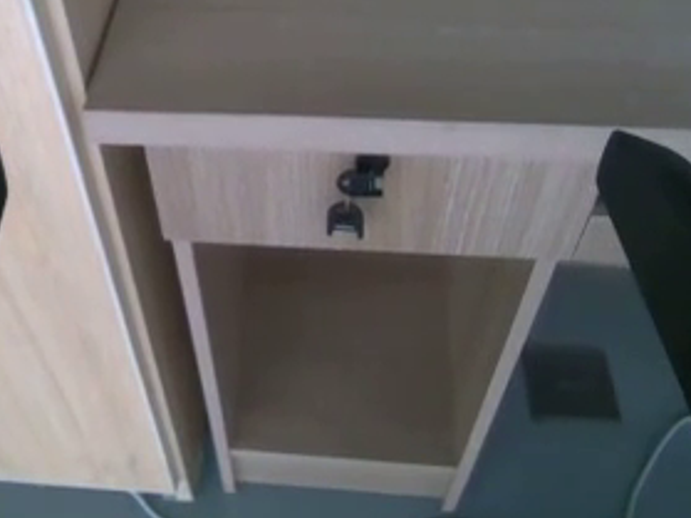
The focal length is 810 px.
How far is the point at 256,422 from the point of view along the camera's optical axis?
0.90 m

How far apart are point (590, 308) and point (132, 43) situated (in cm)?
81.8

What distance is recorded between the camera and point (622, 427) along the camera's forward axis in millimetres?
1054

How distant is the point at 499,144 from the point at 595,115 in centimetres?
5.4

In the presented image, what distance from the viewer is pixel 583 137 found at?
463mm

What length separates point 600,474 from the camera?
1021 millimetres

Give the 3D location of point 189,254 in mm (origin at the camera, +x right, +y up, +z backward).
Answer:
(-112, 4, -575)

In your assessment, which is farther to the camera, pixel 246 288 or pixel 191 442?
pixel 246 288

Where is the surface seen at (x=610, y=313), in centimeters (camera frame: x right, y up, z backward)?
(33.7, -6.7, -113.1)

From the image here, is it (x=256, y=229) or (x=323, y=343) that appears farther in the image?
(x=323, y=343)

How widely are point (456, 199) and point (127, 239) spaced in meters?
0.22

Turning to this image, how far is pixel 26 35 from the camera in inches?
15.38

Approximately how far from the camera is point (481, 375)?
2.575 feet

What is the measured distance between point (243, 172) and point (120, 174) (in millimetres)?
87

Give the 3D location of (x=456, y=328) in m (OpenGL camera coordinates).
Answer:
(0.117, -0.074, -0.929)

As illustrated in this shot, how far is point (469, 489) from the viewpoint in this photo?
995 millimetres

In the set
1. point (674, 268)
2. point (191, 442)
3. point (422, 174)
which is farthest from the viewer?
point (191, 442)

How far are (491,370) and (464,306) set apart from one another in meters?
0.14

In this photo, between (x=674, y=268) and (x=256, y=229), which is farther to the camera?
(x=256, y=229)

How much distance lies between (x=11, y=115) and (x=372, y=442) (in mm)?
586

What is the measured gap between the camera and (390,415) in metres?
0.92

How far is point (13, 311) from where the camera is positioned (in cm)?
58.7

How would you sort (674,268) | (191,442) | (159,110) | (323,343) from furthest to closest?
(323,343) → (191,442) → (159,110) → (674,268)
